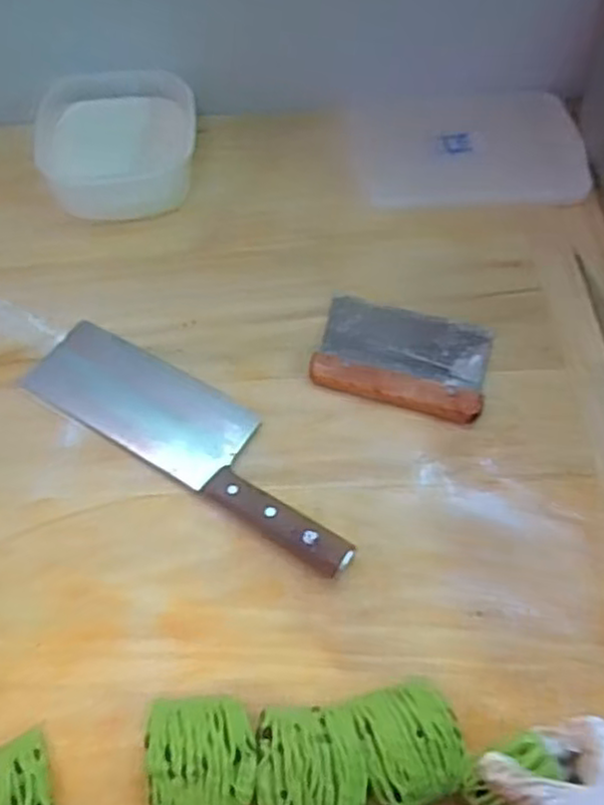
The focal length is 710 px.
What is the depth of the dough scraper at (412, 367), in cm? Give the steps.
Endpoints: (312, 353), (483, 400)
Physical size ≈ 15.7 cm
Size in pixels = sqrt((483 - 312)^2 + (400 - 353)^2) = 177 px
Depth = focal length * physical size / size in pixels = 710 * 15.7 / 177 = 63.0 cm
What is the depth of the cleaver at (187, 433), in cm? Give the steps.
Endpoints: (42, 358), (355, 552)
Physical size ≈ 31.0 cm
Size in pixels = sqrt((355 - 42)^2 + (552 - 358)^2) = 368 px
Depth = focal length * physical size / size in pixels = 710 * 31.0 / 368 = 59.8 cm
